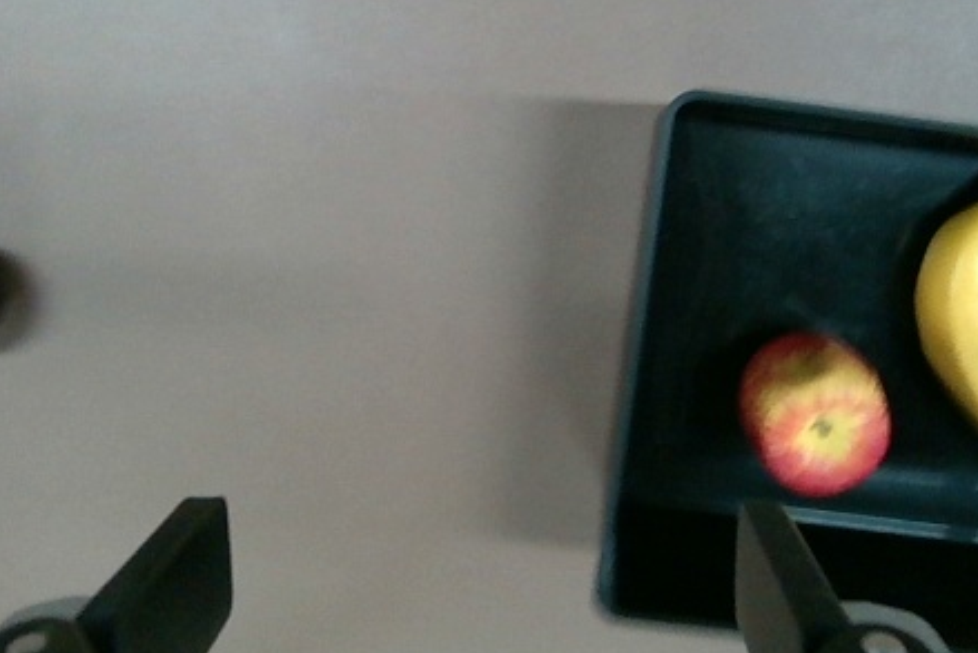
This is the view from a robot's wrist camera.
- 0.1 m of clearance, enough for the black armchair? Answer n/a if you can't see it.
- n/a
